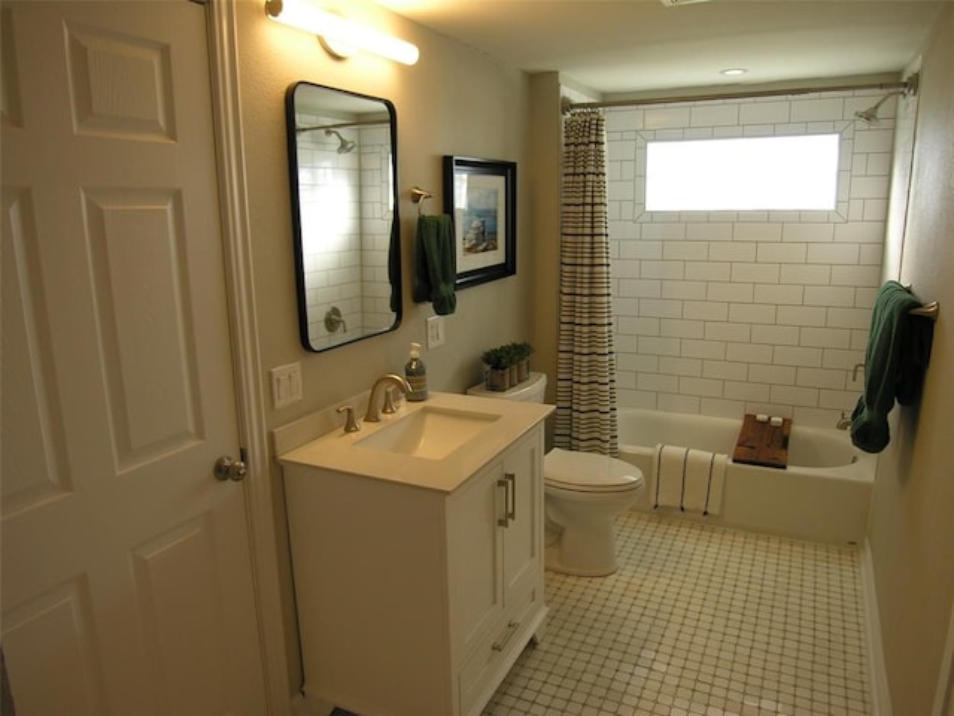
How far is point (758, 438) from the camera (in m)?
3.71
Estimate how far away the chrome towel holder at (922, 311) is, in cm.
199.2
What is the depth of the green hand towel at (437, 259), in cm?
257.0
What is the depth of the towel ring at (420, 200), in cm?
253.3
